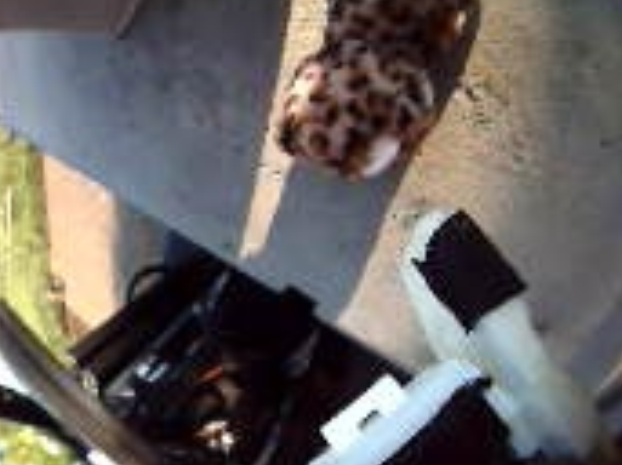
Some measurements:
From where the picture was taken, point (x=49, y=74) is about 22.0 cm away.
Between point (x=245, y=147) and point (x=321, y=292), the object deeper in the scene is point (x=321, y=292).
The z-distance from the camera to point (x=387, y=223) is 22.3 cm.
A straight line from point (x=387, y=223) to point (x=198, y=274) would be 26.3 cm long.
From where the picture was taken, point (x=412, y=118) is about 13.4 cm away.
Point (x=198, y=274) lies at roughly 36.1 cm from the camera.
Relative to the camera, point (x=70, y=223) sits at a depth of 108.2 cm.
